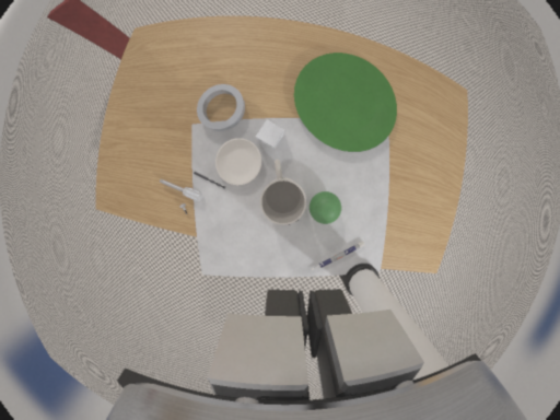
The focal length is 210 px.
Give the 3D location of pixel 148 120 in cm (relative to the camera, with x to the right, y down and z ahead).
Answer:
(-32.8, -22.2, 42.0)

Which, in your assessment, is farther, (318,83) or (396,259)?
(396,259)

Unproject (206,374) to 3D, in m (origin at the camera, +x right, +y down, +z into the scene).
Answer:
(-0.651, 1.452, 1.379)

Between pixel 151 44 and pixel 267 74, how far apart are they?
1.201 feet

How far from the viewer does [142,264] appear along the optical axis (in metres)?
1.185

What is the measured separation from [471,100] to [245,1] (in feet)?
5.710

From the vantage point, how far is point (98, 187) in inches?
17.73

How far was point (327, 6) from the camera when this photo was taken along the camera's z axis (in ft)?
2.858

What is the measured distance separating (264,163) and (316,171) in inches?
4.44

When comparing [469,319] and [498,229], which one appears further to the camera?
[469,319]

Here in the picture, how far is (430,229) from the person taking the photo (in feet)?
1.519

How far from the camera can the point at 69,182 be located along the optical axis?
108.5cm

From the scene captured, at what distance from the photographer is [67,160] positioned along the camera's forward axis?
1052 millimetres

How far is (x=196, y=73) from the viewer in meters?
0.400

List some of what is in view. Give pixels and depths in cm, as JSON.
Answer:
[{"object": "marker", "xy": [339, 255], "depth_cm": 46.1}, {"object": "ball", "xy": [325, 207], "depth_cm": 38.6}, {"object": "block", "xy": [270, 133], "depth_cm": 38.7}, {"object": "mug", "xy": [282, 199], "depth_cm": 44.7}, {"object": "bowl", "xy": [238, 161], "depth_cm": 43.3}, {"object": "screwdriver", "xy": [186, 190], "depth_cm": 42.8}]

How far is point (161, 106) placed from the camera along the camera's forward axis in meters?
0.414

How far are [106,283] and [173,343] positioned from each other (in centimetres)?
73.7

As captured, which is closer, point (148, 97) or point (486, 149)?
point (148, 97)
